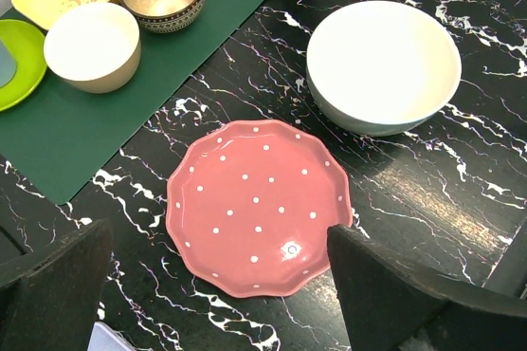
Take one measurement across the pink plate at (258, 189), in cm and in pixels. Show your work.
Real size ~ 18.9 cm
Opposite edges: (216, 285), (297, 130)
Size in the image = sqrt((297 - 216)**2 + (285 - 130)**2) = 175 px
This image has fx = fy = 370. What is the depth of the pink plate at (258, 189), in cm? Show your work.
Distance from the camera = focal length * real size / size in the image = 370 * 18.9 / 175 = 40.0 cm
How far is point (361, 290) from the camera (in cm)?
11.6
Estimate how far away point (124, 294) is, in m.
0.391
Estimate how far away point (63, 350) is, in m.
0.103
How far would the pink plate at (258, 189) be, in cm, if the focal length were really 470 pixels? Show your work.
Distance from the camera = focal length * real size / size in the image = 470 * 18.9 / 175 = 50.8 cm
